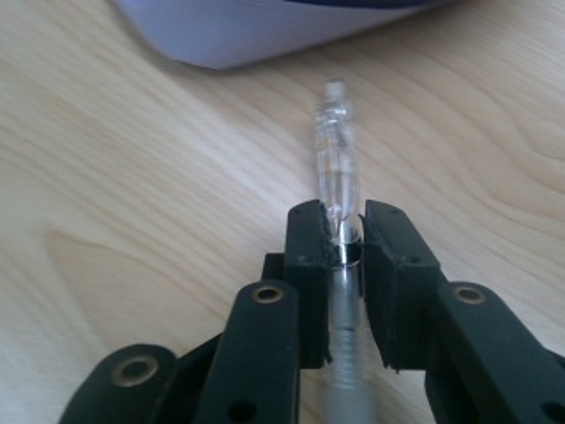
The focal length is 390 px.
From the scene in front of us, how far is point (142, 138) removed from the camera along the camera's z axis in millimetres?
134

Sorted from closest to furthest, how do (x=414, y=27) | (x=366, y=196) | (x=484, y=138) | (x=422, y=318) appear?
(x=422, y=318), (x=366, y=196), (x=484, y=138), (x=414, y=27)

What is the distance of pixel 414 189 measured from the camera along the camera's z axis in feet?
0.396

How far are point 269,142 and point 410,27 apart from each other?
0.076 meters

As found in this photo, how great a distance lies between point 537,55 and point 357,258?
0.118 metres

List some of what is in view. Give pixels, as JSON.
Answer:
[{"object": "clear pen", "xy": [338, 166]}]

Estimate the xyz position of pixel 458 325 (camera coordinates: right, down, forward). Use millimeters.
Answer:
(28, 18, 60)

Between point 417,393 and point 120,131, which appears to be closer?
point 417,393

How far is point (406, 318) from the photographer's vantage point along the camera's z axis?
0.074 meters

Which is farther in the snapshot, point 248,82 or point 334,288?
point 248,82

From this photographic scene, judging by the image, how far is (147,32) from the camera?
13.8cm

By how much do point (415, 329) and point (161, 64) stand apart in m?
0.129

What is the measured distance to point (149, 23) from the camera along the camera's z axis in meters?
0.135

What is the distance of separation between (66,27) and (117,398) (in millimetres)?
158

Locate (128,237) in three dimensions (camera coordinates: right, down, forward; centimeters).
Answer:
(-4.7, 0.8, 12.0)

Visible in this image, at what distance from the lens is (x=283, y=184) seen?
0.124 metres

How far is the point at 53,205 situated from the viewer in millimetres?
126

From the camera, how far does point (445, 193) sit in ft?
0.392
